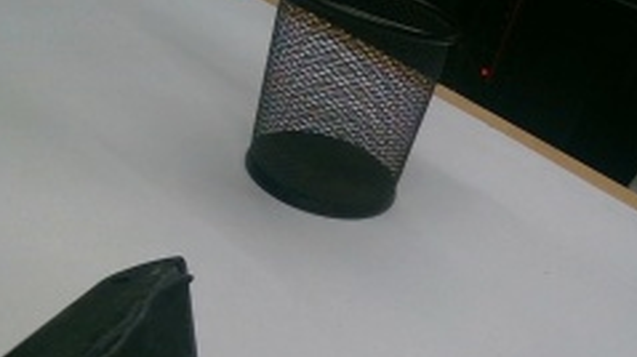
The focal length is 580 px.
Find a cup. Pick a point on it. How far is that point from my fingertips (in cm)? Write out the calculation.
Where the fingertips would meet: at (449, 286), depth ≈ 11.2 cm
Cup: at (363, 38), depth ≈ 24.2 cm
Forward = object depth - fingertip depth = 24.2 - 11.2 = 13.0 cm
Right of the fingertips ≈ -2.5 cm
Down from the fingertips ≈ -9.4 cm
Distance = sqrt(forward^2 + right^2 + down^2) = sqrt(13.0^2 + (-2.5)^2 + (-9.4)^2) = 16.2 cm
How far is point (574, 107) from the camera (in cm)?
175.4
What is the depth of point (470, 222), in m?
0.333
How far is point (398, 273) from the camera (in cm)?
26.9
